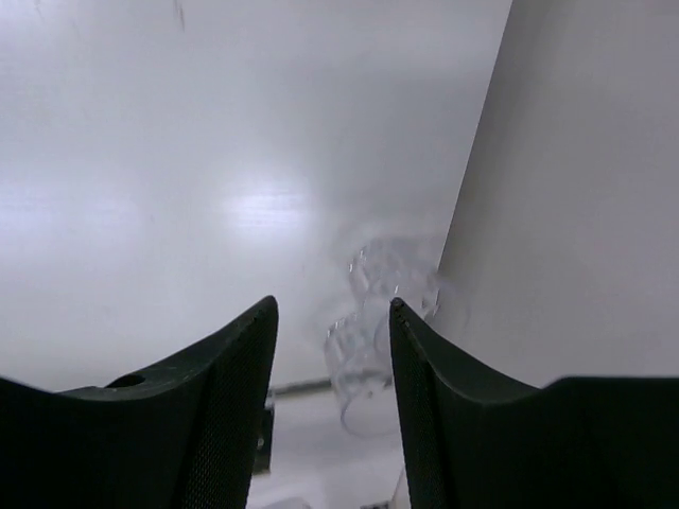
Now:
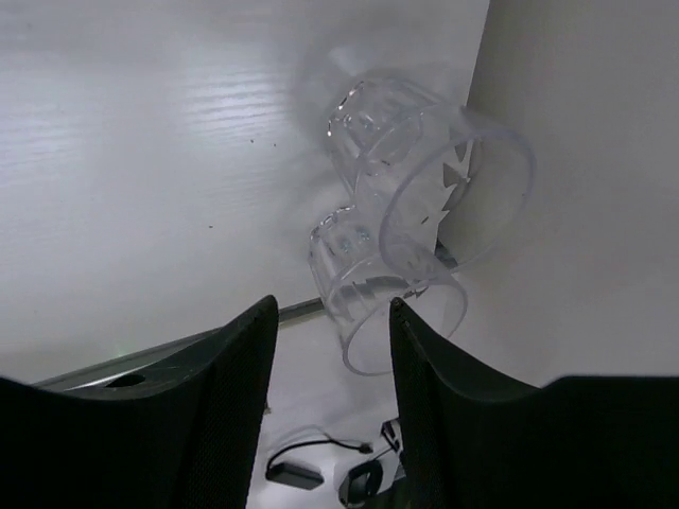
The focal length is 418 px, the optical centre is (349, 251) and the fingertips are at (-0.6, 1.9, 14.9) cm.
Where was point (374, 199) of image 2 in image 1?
[374, 312]
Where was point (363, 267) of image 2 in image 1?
[361, 358]
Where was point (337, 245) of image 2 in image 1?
[346, 340]
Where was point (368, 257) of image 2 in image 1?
[366, 350]
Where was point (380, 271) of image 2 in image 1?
[372, 364]
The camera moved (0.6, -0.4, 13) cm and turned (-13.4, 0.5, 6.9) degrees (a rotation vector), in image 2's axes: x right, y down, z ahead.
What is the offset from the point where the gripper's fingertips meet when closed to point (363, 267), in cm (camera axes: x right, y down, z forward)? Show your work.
In image 1: (361, 358)
Lens distortion: small, but the parallax is too slight for a reliable depth
Estimated depth ≈ 24.8 cm
Right of the camera = (x - centre x) × depth / focal length = (363 - 349) × 24.8 / 418 = 0.8 cm
Down from the camera = (y - centre y) × depth / focal length = (267 - 251) × 24.8 / 418 = 0.9 cm
From the fingertips = (right, down, depth) - fingertips = (0.8, 0.9, 24.8) - (-0.6, 1.9, 14.9) = (1.4, -1.0, 9.9) cm
Between the fingers? no
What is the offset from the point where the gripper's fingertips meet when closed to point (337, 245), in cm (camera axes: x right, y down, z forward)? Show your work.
In image 1: (346, 340)
Lens distortion: small
Without the rotation = (346, 340) rotated by (13.4, -0.5, -6.9) degrees = (347, 241)
Parallax in x = 347 - 337 = 10 px
Pixels from centre = 347 - 349 = -2 px
Depth = (focal length × move right - pixels from centre × move ahead) / parallax = (418 × 0.6 - (-2) × 13) / 10 = (250.8 - (-26)) / 10 = 276.8 / 10 = 27.7 cm
Right of the camera = (x - centre x) × depth / focal length = (337 - 349) × 27.7 / 418 = -0.8 cm
Down from the camera = (y - centre y) × depth / focal length = (245 - 251) × 27.7 / 418 = -0.4 cm
From the fingertips = (right, down, depth) - fingertips = (-0.8, -0.4, 27.7) - (-0.6, 1.9, 14.9) = (-0.2, -2.3, 12.8) cm
Between the fingers? no
